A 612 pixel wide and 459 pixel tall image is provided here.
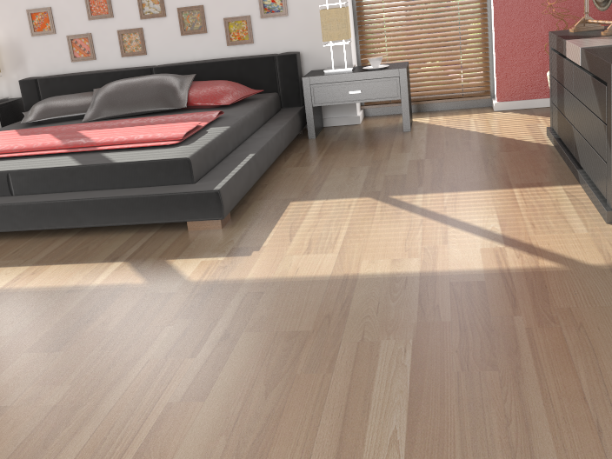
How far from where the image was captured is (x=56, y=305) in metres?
2.77

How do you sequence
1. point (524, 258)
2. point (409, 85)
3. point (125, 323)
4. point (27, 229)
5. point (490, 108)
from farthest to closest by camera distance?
1. point (490, 108)
2. point (409, 85)
3. point (27, 229)
4. point (524, 258)
5. point (125, 323)

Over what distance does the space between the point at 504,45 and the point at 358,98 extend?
3.79 ft

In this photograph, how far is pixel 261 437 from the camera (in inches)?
71.1

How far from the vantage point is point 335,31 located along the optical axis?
519cm

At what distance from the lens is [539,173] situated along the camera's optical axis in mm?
3792

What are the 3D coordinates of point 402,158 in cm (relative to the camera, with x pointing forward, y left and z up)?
(442, -56, 41)

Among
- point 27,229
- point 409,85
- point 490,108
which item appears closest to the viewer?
point 27,229

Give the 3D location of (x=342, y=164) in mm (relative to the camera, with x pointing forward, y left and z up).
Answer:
(4436, -213, 373)

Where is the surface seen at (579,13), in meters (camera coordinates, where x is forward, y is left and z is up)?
(5.28, -1.88, 1.48)

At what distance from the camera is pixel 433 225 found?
319 cm

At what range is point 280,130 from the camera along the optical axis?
185 inches

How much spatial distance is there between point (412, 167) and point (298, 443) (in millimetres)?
2631

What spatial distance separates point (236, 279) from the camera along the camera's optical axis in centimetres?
283

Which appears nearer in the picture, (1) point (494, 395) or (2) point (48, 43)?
(1) point (494, 395)

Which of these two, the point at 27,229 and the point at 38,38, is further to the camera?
the point at 38,38

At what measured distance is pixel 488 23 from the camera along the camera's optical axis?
5.59 meters

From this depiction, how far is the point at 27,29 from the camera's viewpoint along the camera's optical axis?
19.2 ft

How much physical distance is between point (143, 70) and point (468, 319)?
3.97m

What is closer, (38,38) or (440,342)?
(440,342)

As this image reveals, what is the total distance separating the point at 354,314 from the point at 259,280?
499 millimetres

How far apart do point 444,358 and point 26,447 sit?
109 centimetres

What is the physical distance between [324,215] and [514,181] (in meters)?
0.95
